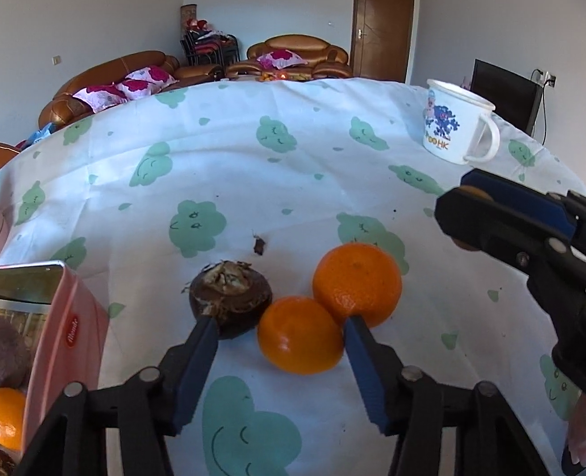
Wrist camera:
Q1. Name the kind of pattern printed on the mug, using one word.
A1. Floral

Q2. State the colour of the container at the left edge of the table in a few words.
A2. Pinkish red

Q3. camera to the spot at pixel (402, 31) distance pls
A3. 2939 millimeters

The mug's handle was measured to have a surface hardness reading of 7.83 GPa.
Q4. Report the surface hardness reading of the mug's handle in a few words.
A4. 7.83 GPa

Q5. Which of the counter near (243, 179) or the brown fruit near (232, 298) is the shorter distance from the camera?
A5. the brown fruit

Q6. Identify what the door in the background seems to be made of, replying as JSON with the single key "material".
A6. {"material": "wood"}

